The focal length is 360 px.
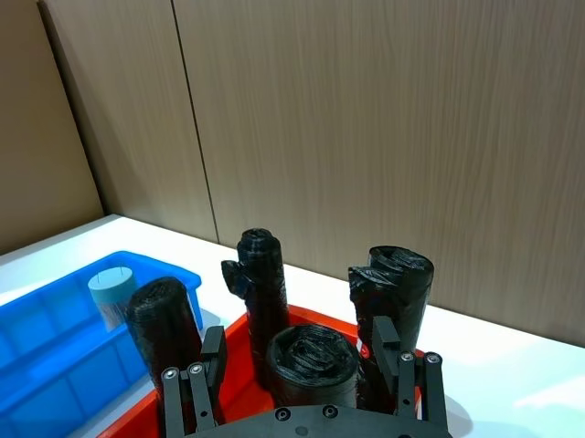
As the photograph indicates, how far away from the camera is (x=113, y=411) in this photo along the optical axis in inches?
13.81

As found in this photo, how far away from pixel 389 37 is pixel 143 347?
363mm

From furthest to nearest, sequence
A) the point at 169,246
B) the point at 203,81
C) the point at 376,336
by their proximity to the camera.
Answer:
the point at 169,246, the point at 203,81, the point at 376,336

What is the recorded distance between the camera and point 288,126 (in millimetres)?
488

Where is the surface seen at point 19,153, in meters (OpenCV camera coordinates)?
(-0.562, -0.136, 0.736)

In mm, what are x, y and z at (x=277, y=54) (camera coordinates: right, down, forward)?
(-18, -211, 458)

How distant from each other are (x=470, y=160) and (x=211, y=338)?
32.6 centimetres

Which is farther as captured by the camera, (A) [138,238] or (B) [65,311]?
(A) [138,238]

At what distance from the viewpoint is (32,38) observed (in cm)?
72.1

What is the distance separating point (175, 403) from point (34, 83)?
858 millimetres

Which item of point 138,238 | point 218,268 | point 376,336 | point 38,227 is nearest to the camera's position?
point 376,336

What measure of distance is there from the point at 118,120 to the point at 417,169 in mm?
608

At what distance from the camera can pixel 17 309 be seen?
0.421 m

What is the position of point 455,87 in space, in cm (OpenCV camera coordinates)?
(16.1, -13.0, 35.0)

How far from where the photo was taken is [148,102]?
648mm

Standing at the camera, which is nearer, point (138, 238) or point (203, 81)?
point (203, 81)

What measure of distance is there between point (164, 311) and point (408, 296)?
15.6 centimetres

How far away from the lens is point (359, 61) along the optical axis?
39.8cm

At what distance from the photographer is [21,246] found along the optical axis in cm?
77.0

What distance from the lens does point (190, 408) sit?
5.07 inches

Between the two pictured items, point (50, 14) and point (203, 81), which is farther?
point (50, 14)

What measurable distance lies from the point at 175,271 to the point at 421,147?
331mm

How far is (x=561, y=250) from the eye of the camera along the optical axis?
0.346 metres
